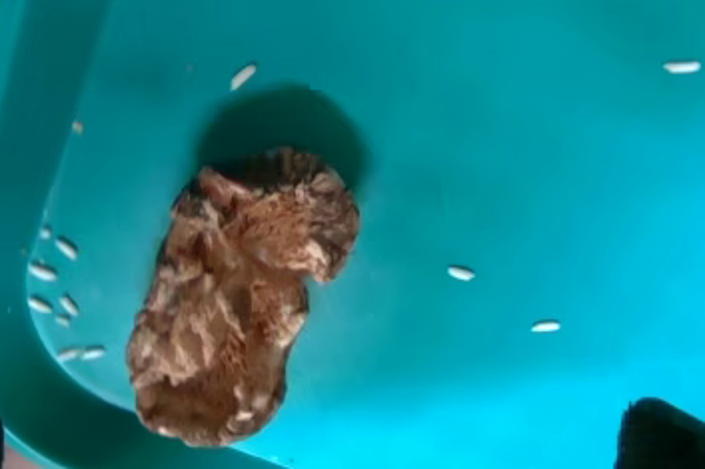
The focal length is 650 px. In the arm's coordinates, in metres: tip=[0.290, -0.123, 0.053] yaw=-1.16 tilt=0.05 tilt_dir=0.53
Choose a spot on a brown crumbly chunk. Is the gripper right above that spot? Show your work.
Brown crumbly chunk: at (262, 232)
Where the gripper would land: (309, 275)
Error right in the image ~ -0.009 m
Error up in the image ~ 0.008 m
Image right, in the arm's axes = (cos(yaw), sin(yaw)) = (cos(-1.16), sin(-1.16)) = (0.399, -0.917)
Image up, in the arm's axes = (-sin(yaw), cos(yaw)) = (0.917, 0.399)
Move = error right * image right + error up * image up = -0.009 * (0.399, -0.917) + 0.008 * (0.917, 0.399) = (0.004, 0.011) m
New position = tip + move = (0.290, -0.123) + (0.004, 0.011) = (0.294, -0.112) m
Distance to move = sqrt(0.004**2 + 0.011**2) = 0.012 m
Lined up (within 0.02 m)? 0.012 < 0.02, so yes
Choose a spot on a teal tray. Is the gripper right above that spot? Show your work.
Teal tray: at (698, 212)
Where the gripper would land: (309, 275)
Error right in the image ~ 0.086 m
Error up in the image ~ 0.009 m
Image right, in the arm's axes = (cos(yaw), sin(yaw)) = (cos(-1.16), sin(-1.16)) = (0.399, -0.917)
Image up, in the arm's axes = (-sin(yaw), cos(yaw)) = (0.917, 0.399)
Move = error right * image right + error up * image up = 0.086 * (0.399, -0.917) + 0.009 * (0.917, 0.399) = (0.043, -0.075) m
New position = tip + move = (0.290, -0.123) + (0.043, -0.075) = (0.333, -0.198) m
Distance to move = sqrt(0.043**2 + (-0.075)**2) = 0.086 m
Lined up (within 0.02 m)? 0.086 >= 0.02, so no
